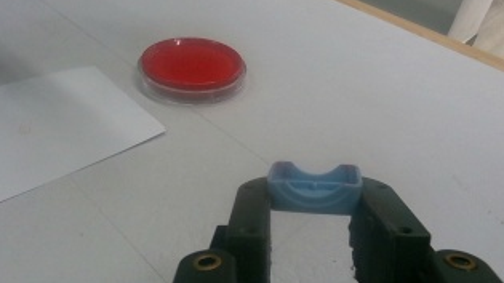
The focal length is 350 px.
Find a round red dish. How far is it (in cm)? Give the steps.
Pixel: (192, 69)
Endpoints: (141, 70), (245, 70)
Span in pixels = 245 - 141 = 104 px
Real span ~ 7.4 cm
Distance = focal length * real span / span in pixels = 350 * 7.4 / 104 = 24.9 cm
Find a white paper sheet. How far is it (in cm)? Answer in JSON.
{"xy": [31, 128], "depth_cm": 20.8}
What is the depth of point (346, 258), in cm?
17.5
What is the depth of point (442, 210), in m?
0.207
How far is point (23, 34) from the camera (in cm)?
28.4
